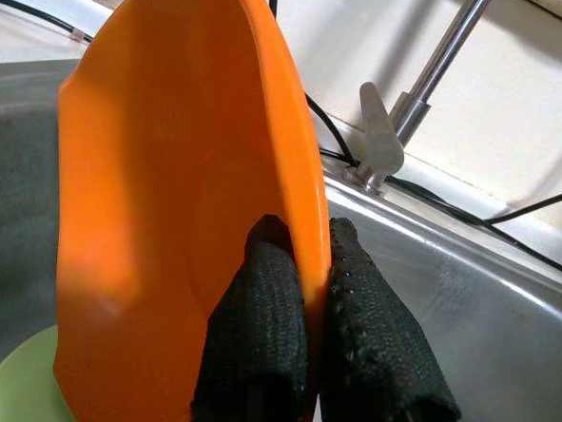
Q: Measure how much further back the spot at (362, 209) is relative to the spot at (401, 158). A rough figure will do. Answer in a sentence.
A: Depth-wise, the spot at (362, 209) exceeds the spot at (401, 158) by 3 inches.
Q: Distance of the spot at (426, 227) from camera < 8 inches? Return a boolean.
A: False
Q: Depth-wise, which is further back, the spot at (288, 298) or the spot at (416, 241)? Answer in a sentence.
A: Of the spot at (288, 298) and the spot at (416, 241), the one with the larger depth is the spot at (416, 241).
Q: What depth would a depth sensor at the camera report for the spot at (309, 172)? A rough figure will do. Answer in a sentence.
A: The camera is separated from the spot at (309, 172) by 3 inches.
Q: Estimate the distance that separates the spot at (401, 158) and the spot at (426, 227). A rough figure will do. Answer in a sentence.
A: Measured in 3D, the distance from the spot at (401, 158) to the spot at (426, 227) is 4 inches.
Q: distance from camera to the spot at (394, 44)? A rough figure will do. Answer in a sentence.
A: The spot at (394, 44) appears at a camera distance of 14 inches.
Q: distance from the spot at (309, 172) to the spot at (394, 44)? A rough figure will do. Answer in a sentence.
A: The distance from the spot at (309, 172) to the spot at (394, 44) is 13 inches.
